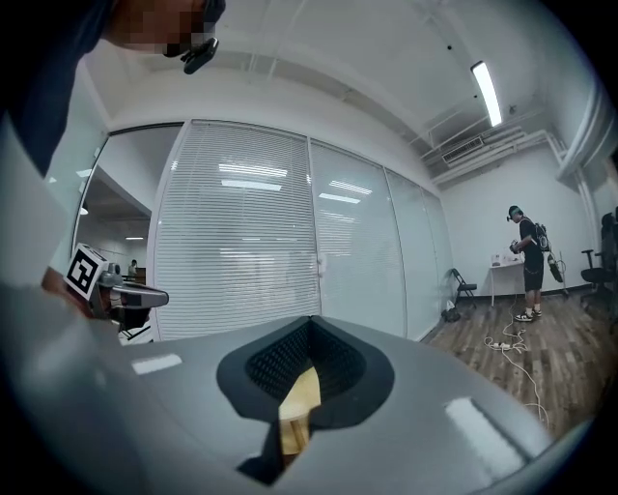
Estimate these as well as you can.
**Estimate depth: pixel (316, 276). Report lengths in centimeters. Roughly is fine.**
107 cm

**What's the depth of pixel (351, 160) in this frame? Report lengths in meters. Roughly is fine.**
1.51 m

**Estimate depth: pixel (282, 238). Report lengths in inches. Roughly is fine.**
41 in

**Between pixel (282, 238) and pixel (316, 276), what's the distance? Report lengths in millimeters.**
373 mm

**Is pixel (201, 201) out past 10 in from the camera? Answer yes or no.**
yes

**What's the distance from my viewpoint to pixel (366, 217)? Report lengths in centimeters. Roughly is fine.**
140 cm

